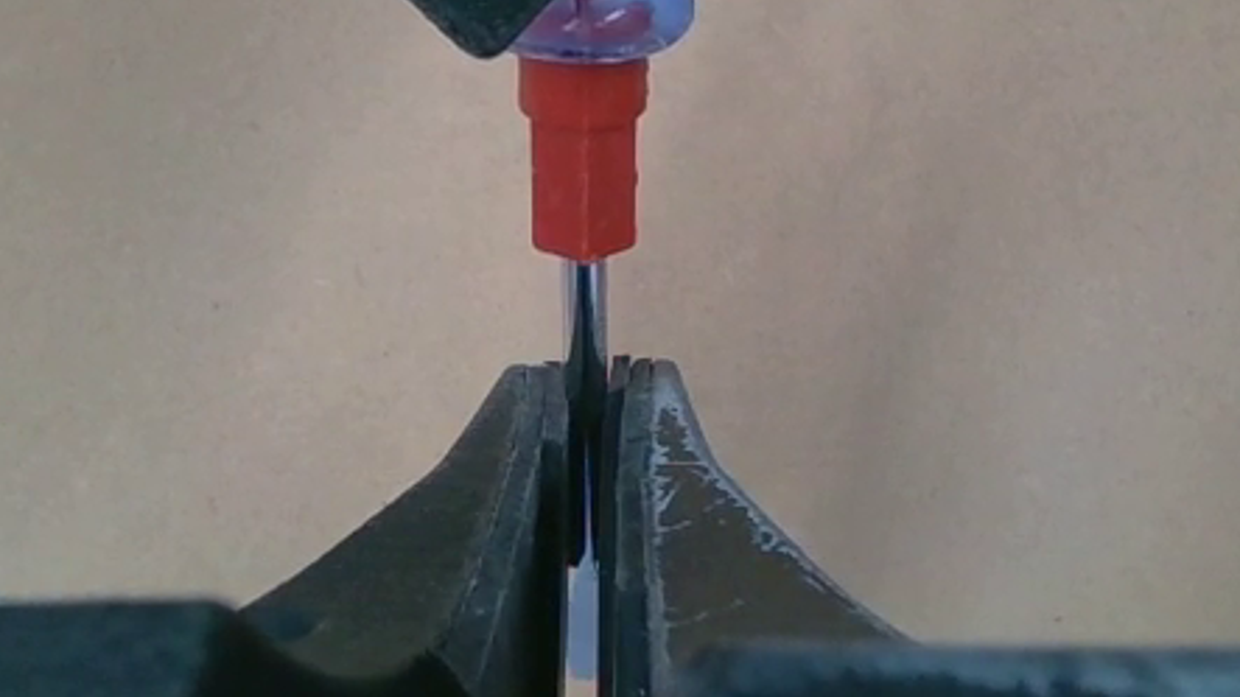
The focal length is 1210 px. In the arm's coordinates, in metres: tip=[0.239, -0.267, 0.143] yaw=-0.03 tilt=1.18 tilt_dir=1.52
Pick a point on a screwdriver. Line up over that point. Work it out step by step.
Screwdriver: at (583, 149)
Where the gripper would land: (598, 391)
Error right in the picture ≈ -0.001 m
Error up in the picture ≈ 0.014 m
Picture right, in the arm's axes = (cos(yaw), sin(yaw)) = (cos(-0.03), sin(-0.03)) = (1.000, -0.030)
Picture up, in the arm's axes = (-sin(yaw), cos(yaw)) = (0.030, 1.000)
Move = error right × picture right + error up × picture up = -0.001 × (1.000, -0.030) + 0.014 × (0.030, 1.000) = (-0.001, 0.014) m
Target = tip + move = (0.239, -0.267) + (-0.001, 0.014) = (0.238, -0.253) m
Distance to move = √((-0.001)² + 0.014²) = 0.014 m
Lined up before the move (within 0.02 m)? 0.014 < 0.02, so yes
